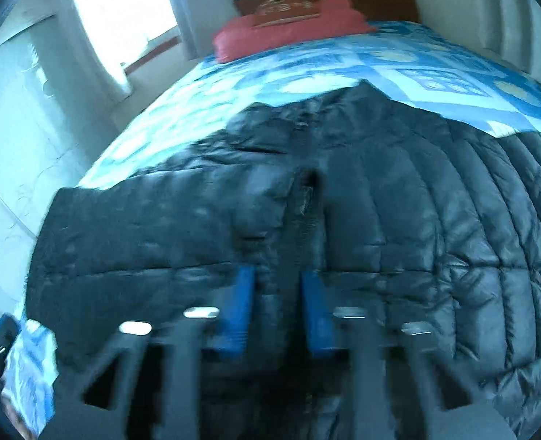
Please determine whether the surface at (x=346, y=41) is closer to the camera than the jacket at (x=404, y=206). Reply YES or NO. NO
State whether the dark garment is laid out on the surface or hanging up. laid out on the surface
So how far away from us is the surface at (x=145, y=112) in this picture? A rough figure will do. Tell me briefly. Estimated at 0.69 m.
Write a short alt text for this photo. A black quilted jacket lies on a blue and white patterned surface, with blurry gripper jaws in the foreground.
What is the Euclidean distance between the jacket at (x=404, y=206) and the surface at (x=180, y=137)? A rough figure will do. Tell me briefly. Straight line: 0.37 m.
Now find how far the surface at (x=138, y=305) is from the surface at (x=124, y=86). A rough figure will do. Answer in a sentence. They're about 2.00 m apart.
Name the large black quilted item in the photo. a jacket
